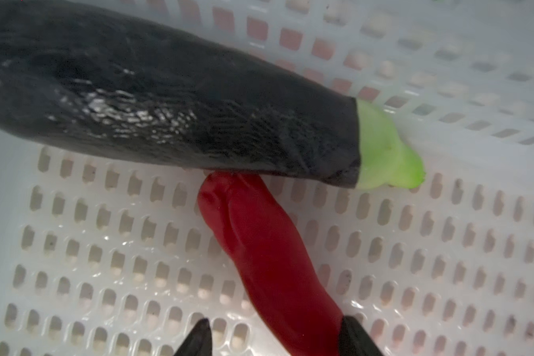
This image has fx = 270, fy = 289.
TCP-closest the red chilli located at (266,257) or the white basket located at (481,245):
The red chilli.
